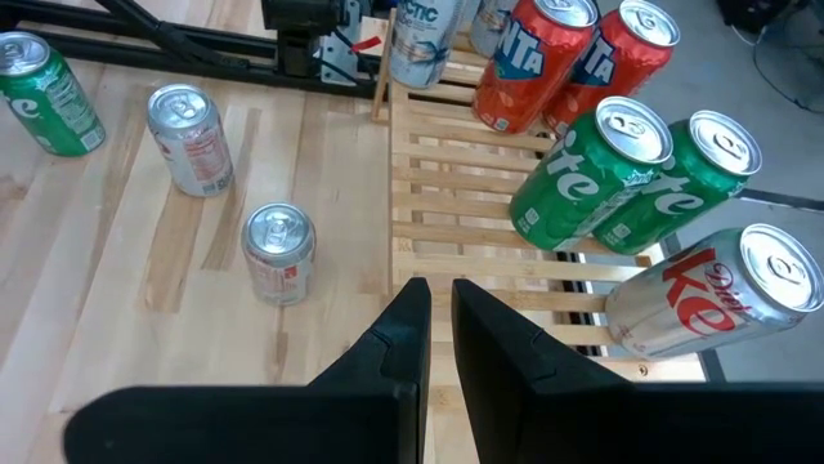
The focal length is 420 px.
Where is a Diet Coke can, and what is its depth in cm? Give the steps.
Pixel: (734, 290)
Endpoints: (700, 241), (726, 343)
Apparent span = √((726 − 700)² + (343 − 241)²) = 105 px
Real span ≈ 6.4 cm
Distance = focal length × real span ÷ apparent span = 420 × 6.4 ÷ 105 = 25.6 cm
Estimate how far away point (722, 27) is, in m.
2.72
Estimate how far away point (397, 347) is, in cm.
6.9
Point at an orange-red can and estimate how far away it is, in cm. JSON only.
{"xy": [550, 26], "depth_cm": 30.5}
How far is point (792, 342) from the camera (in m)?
1.61
